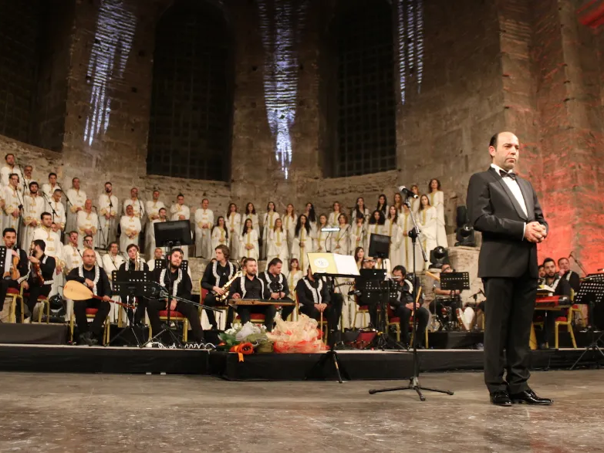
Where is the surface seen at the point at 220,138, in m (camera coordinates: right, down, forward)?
(-2.25, -2.42, 17.64)

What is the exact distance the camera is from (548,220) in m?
12.9

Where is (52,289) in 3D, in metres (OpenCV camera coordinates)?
(-4.27, 1.08, 10.99)

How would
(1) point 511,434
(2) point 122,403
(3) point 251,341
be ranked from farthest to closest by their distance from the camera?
(3) point 251,341 → (2) point 122,403 → (1) point 511,434

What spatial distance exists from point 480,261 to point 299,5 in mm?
14950

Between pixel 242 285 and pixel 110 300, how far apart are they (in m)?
1.79

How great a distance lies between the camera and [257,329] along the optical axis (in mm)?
6060

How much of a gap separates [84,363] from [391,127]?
12195mm

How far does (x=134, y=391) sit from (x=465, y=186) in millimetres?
11138

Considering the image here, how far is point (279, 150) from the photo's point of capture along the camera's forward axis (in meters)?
16.7

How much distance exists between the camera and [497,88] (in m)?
13.7

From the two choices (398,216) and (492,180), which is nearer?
(492,180)

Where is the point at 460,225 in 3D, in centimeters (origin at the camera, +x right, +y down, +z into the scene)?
(320, -2, 1303)

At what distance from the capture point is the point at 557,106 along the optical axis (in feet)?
43.4

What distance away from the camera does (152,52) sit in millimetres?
16604

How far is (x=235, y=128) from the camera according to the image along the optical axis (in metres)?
16.8

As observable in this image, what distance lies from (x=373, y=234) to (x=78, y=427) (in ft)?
28.1

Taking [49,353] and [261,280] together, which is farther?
[261,280]

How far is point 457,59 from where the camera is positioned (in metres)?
14.9

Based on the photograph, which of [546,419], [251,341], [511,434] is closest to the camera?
[511,434]

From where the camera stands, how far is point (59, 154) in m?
14.6

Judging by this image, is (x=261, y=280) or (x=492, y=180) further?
(x=261, y=280)

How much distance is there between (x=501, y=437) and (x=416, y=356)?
7.21ft
